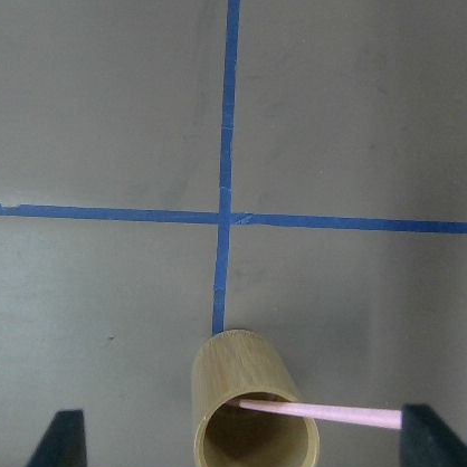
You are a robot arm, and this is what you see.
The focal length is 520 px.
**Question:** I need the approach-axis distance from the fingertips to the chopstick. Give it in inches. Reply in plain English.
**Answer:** Along the gripper's pointing direction, the chopstick lies ahead of the fingertips by 3.8 in.

